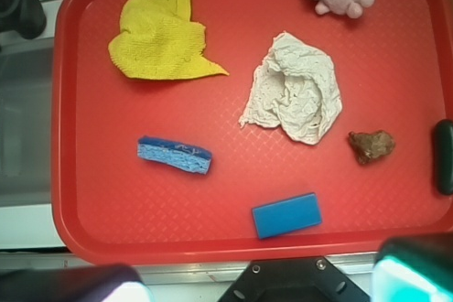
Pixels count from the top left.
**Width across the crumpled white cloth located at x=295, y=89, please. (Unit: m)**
0.088 m

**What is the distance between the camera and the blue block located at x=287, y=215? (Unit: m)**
0.272 m

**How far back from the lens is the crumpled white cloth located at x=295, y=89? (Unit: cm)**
27.6 cm

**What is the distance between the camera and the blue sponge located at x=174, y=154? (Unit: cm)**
26.4 cm

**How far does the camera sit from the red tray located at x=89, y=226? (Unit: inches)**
11.1 in

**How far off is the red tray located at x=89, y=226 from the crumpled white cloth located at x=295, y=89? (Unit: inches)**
9.2 in

